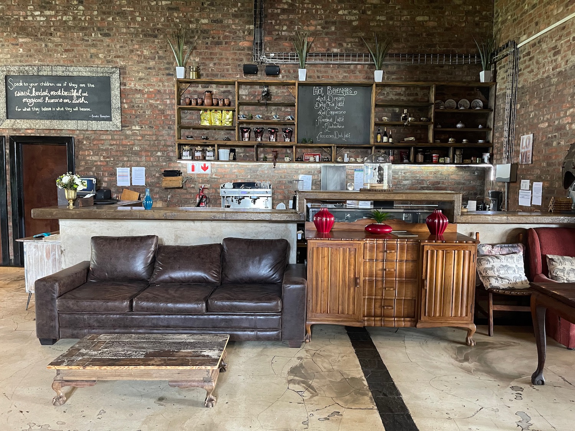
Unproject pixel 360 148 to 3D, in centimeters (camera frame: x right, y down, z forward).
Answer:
(124, -115, 681)

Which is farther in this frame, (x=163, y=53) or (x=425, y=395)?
(x=163, y=53)

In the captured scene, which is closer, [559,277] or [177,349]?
[177,349]

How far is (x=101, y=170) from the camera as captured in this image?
6.80 m

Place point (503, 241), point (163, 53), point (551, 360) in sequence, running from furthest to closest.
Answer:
point (163, 53)
point (503, 241)
point (551, 360)

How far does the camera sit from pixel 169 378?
252 centimetres

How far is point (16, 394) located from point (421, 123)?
6.16 m

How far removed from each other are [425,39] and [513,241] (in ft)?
13.3

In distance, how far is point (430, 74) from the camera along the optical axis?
22.0ft

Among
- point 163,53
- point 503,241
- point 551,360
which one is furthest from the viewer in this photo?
point 163,53

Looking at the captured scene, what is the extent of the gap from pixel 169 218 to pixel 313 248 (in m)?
1.66

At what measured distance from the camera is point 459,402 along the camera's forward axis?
8.62 ft

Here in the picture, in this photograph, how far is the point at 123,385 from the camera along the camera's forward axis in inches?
111

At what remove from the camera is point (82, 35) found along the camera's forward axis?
655cm

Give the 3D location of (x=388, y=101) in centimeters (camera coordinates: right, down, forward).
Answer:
(170, -192, 671)

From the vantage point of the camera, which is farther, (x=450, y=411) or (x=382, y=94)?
(x=382, y=94)

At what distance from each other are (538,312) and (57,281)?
385cm

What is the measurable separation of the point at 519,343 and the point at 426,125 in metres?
4.13

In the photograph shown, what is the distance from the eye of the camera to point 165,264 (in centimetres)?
387

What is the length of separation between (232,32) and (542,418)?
21.3 ft

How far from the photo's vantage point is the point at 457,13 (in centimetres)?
662

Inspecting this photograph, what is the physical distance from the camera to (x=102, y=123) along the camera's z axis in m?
6.71

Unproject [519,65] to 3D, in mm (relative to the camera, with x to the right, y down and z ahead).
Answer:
(3314, -2149, 5695)
